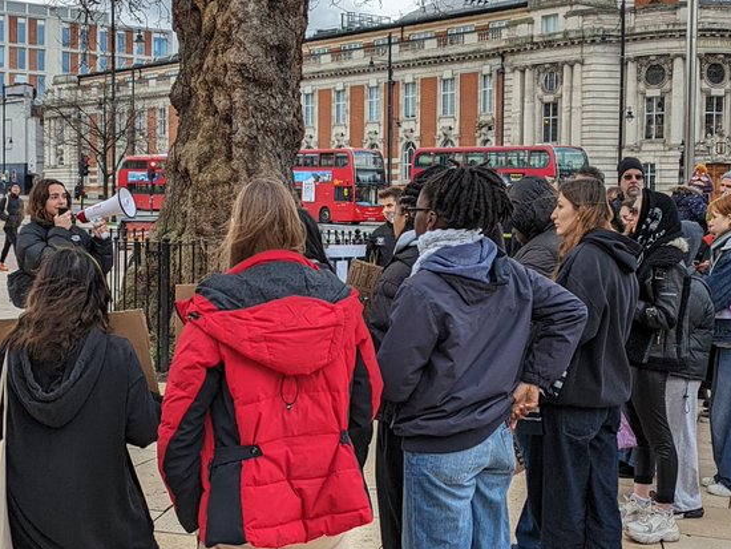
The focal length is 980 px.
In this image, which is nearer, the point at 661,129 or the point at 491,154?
the point at 491,154

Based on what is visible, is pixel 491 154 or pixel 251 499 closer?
pixel 251 499

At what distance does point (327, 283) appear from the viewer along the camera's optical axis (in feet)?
8.77

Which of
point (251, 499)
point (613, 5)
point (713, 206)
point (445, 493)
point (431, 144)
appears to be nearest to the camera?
point (251, 499)

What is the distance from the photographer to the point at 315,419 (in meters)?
2.62

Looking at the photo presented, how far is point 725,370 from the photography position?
6180 millimetres

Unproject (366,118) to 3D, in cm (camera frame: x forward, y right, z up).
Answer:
(7621, 2, 1223)

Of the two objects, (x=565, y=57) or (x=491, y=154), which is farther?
(x=565, y=57)

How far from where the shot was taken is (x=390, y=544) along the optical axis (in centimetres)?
365

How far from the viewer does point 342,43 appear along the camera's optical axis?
257 ft

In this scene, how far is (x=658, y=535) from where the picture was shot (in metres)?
5.25

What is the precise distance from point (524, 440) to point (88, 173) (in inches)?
1807

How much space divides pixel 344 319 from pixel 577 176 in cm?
235

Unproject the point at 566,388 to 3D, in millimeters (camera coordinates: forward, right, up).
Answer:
(4020, 804, -453)

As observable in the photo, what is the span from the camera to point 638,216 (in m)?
5.64

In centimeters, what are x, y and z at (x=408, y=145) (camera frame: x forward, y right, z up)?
(7248, 316, 962)

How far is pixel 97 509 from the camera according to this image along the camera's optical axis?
3.02 metres

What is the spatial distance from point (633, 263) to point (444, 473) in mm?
1609

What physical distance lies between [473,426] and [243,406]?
0.84 m

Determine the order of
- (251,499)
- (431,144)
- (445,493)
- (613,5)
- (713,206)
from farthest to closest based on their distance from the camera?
(431,144), (613,5), (713,206), (445,493), (251,499)

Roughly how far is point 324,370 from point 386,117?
72110 millimetres

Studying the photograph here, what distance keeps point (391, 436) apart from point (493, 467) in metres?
0.40

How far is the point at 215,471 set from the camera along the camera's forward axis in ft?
8.45
